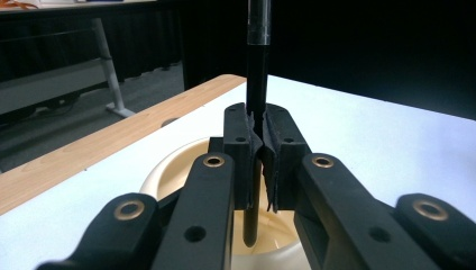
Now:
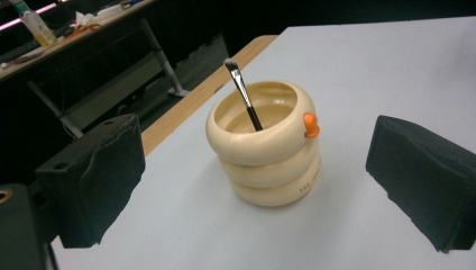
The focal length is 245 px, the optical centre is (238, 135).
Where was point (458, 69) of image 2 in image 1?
[447, 167]
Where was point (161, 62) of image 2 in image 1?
[106, 72]
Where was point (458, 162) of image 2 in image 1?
on the gripper
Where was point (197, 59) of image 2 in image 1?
[149, 80]
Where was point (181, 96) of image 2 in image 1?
[120, 114]
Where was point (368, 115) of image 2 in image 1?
hidden
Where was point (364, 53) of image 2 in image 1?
[345, 122]
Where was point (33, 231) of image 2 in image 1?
on the gripper
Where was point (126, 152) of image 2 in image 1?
on the gripper
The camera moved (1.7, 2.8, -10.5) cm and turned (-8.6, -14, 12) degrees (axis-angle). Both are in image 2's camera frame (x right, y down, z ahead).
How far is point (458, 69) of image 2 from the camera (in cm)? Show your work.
Match in image 1: (447, 167)
Lens distortion: small
Corrected for the turn = (447, 167) rotated by (8.6, 14, -12) degrees = (581, 69)
Shift in x = 581 - 458 = 123 px
Pixels from centre = 581 - 238 = 343 px
Depth = (focal length * move right - pixels from centre * move ahead) / shift = (245 * 1.7 - 343 * (-10.5)) / 123 = (416.5 - (-3601.5)) / 123 = 4018 / 123 = 32.7 cm
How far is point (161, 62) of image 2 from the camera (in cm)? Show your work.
Match in image 1: (106, 72)
Lens distortion: small
Corrected for the turn = (106, 72) rotated by (8.6, 14, -12) degrees = (159, 61)
Shift in x = 159 - 161 = -2 px, too small to triangulate
Depth: about 171.8 cm
